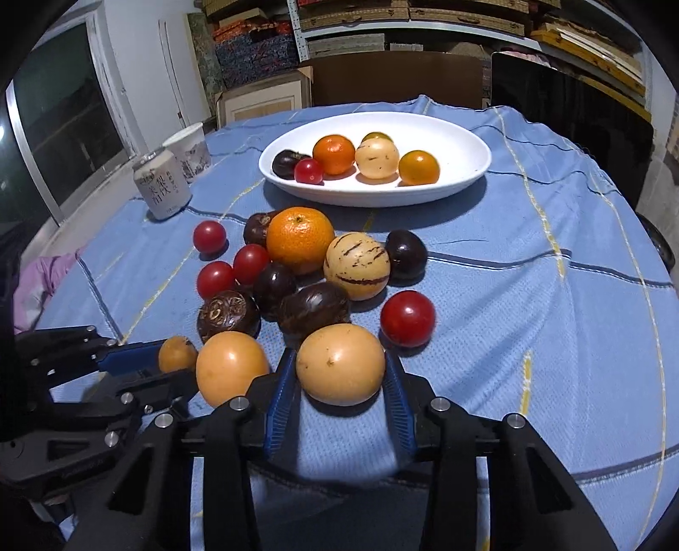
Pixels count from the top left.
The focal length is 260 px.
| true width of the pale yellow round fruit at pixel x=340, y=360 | 3.9 centimeters. |
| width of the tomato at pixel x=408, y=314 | 2.8 centimeters. |
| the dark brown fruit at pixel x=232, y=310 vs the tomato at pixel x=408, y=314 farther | The dark brown fruit. |
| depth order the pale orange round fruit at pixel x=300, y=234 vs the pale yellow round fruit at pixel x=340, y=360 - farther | The pale orange round fruit. |
